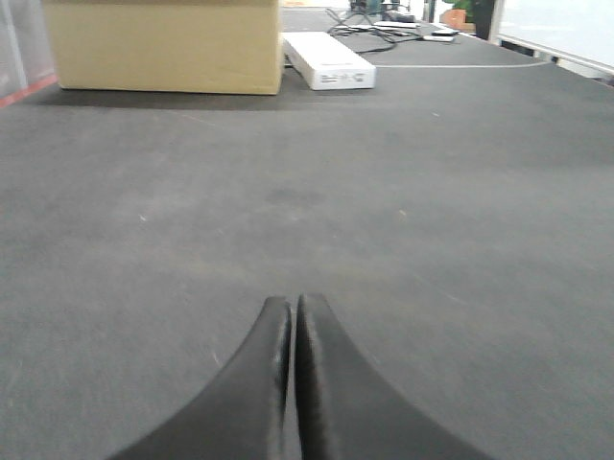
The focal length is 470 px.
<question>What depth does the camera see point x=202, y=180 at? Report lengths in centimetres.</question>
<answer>roughly 60.0 centimetres</answer>
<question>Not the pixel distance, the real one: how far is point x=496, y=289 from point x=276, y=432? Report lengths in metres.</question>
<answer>roughly 0.377 metres</answer>
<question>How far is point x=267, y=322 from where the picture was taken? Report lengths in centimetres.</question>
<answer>roughly 10.4 centimetres</answer>
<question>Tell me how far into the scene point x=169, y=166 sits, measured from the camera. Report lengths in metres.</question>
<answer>roughly 0.643 metres</answer>
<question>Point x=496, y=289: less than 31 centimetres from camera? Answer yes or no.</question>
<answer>no</answer>
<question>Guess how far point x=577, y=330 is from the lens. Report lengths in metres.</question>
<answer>roughly 0.356 metres</answer>
